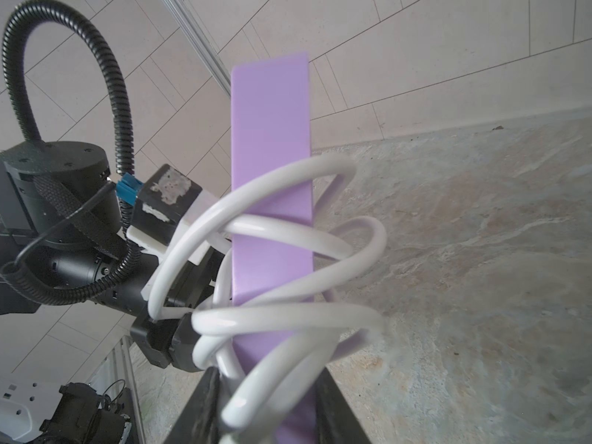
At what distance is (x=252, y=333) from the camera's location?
0.07 meters

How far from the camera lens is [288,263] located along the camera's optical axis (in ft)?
0.25

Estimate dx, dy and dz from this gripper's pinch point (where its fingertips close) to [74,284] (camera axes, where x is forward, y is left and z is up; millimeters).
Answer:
(94, 176, 7)

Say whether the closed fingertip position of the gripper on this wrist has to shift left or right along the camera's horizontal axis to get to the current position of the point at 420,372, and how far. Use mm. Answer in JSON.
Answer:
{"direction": "right", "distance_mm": 142}

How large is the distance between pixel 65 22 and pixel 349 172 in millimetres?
143

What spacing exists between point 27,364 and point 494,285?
3.219ft

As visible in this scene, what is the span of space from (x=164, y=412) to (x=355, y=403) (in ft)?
1.19

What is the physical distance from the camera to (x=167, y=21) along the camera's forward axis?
0.67 metres

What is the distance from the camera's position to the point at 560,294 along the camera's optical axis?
0.27m

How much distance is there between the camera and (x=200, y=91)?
743mm

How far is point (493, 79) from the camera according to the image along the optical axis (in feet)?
1.37

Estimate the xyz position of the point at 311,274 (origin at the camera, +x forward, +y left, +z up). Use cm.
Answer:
(7.4, -0.4, -1.5)

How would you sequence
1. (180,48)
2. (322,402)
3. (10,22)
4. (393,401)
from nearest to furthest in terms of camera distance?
(322,402) → (10,22) → (393,401) → (180,48)

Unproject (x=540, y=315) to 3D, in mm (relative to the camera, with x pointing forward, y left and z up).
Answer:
(263, -229, -83)

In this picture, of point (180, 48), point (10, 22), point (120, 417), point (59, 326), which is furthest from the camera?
point (180, 48)

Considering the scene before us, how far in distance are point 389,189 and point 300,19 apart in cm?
35.4

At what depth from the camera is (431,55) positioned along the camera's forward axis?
1.434ft

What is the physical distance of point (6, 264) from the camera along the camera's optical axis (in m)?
0.16

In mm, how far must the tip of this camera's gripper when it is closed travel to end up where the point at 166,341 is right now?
141

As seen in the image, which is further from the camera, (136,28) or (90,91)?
(136,28)

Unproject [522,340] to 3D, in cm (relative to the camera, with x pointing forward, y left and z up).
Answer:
(25.6, -20.9, -10.4)

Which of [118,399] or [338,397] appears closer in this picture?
[338,397]

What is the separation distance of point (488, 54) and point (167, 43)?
2.376ft

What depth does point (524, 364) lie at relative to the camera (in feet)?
0.80

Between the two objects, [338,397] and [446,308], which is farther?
[446,308]

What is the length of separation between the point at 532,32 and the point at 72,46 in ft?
2.83

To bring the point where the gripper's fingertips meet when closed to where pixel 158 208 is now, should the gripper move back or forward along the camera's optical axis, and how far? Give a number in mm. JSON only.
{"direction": "forward", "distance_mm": 48}
